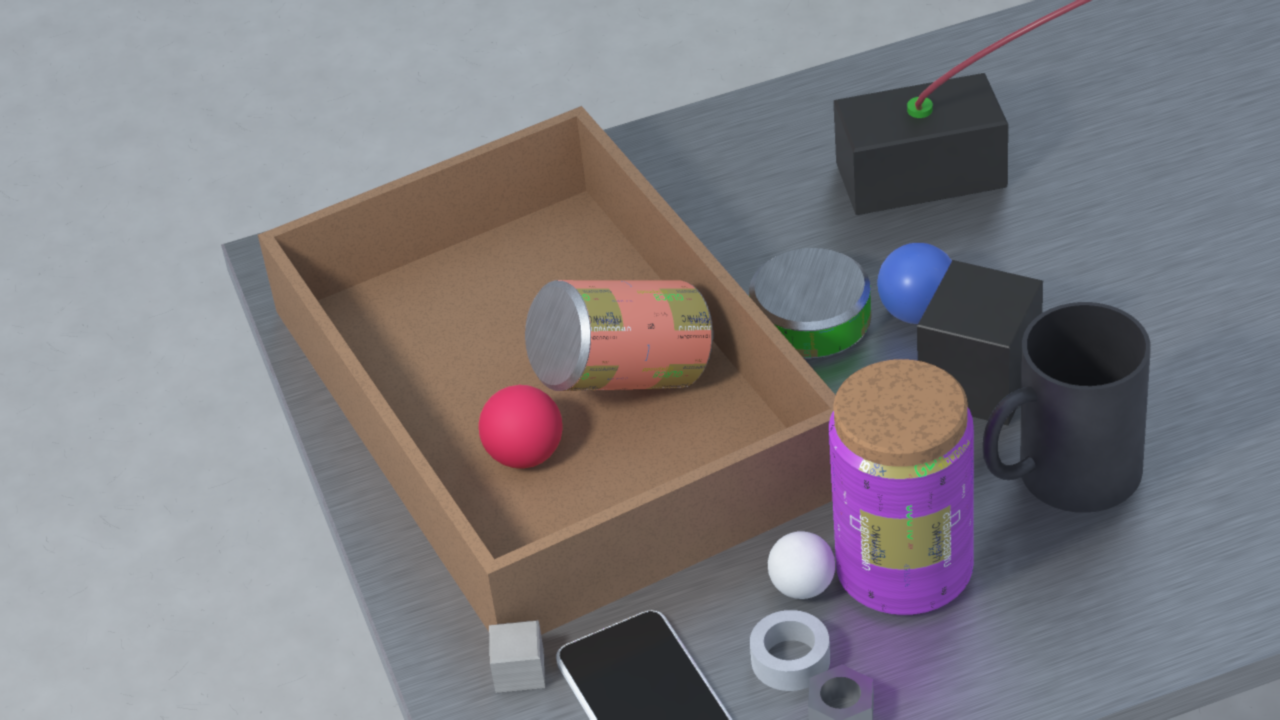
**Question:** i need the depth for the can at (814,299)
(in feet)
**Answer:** 6

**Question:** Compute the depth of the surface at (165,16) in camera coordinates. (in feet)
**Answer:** 11

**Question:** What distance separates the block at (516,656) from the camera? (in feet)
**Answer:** 5

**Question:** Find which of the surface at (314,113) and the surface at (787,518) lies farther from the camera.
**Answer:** surface at (314,113)

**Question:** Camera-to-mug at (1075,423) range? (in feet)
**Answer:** 6

